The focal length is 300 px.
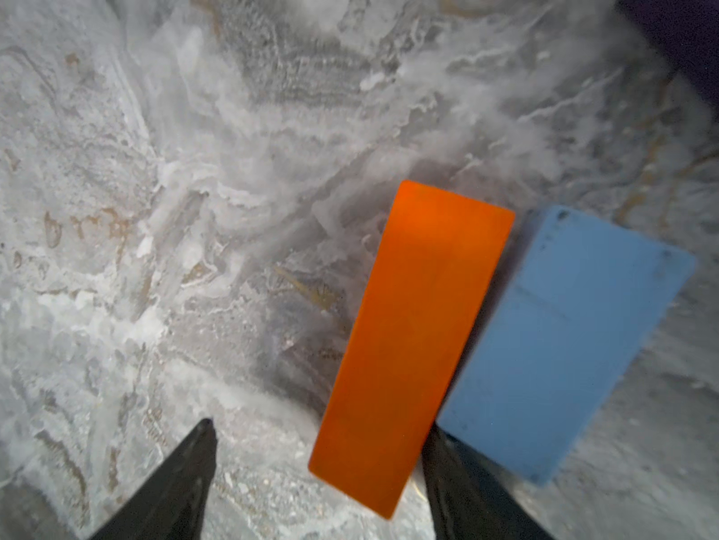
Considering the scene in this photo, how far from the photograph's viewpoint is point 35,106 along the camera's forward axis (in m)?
0.12

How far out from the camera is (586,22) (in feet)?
0.26

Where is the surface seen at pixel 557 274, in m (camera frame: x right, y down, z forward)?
(0.043, 0.001, 0.073)

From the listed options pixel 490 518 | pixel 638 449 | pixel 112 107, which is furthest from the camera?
pixel 112 107

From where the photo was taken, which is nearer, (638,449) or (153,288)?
(638,449)

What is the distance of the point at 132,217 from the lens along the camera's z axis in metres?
0.11

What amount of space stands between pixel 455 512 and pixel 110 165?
6.44 inches

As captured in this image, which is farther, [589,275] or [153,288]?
[153,288]

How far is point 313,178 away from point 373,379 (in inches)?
2.34

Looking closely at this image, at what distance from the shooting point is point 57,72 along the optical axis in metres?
0.11

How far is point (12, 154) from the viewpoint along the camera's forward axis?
0.412 feet

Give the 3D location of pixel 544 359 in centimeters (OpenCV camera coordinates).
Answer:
(4.2, 1.9, 7.6)

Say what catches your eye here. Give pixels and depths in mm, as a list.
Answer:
- long orange block (412,337): 83 mm
- light blue block (567,337): 75 mm

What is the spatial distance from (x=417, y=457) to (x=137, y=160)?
139 millimetres

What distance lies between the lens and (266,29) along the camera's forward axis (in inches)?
3.70

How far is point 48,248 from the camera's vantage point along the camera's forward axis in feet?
0.42

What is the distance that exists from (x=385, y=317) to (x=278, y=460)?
71 millimetres

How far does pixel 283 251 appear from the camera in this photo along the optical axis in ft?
0.33
